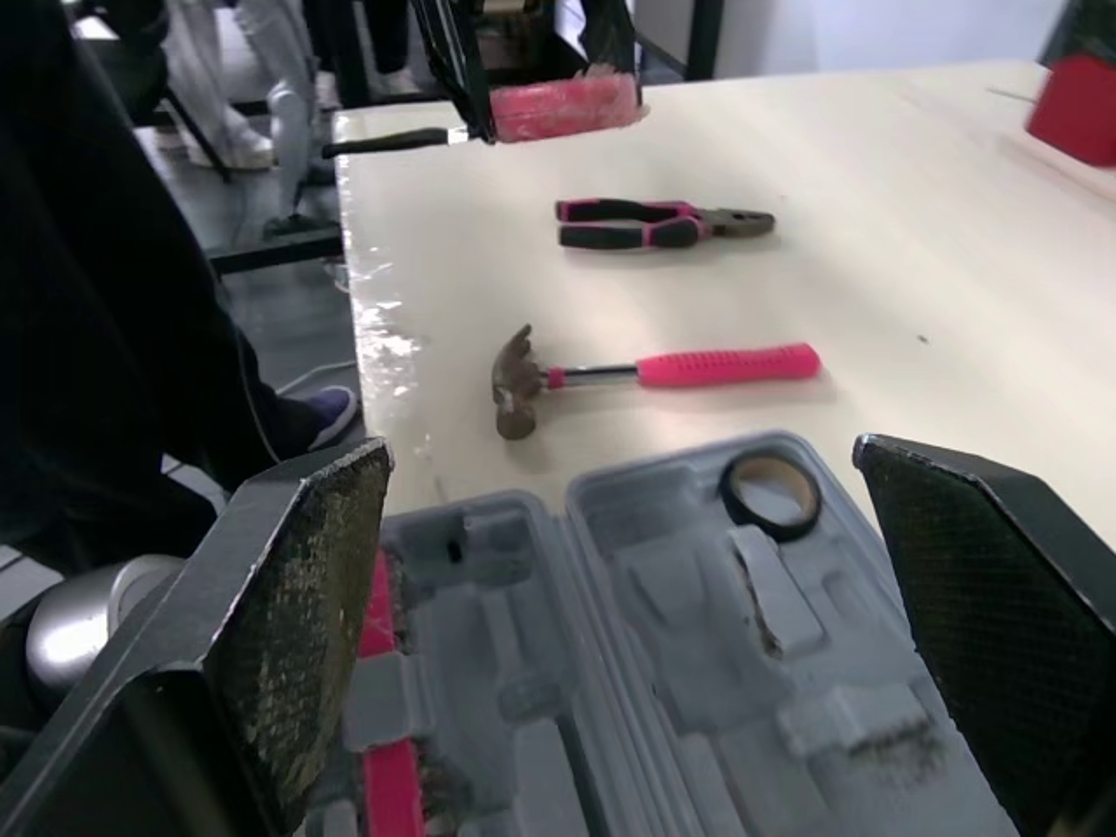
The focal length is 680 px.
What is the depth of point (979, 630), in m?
0.07
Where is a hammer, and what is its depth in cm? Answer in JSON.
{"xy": [520, 379], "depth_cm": 35.8}
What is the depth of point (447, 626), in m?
0.26
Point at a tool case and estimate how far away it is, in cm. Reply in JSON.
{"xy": [590, 684], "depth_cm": 23.9}
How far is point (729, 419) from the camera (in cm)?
34.9
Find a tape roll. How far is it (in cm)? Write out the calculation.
Position in the image: (764, 466)
Edge pixels: (722, 473), (818, 515)
Size in pixels = √((818 − 722)² + (515 − 473)²) = 105 px
Physical size ≈ 4.4 cm
Distance = focal length × physical size / size in pixels = 680 × 4.4 / 105 = 28.5 cm
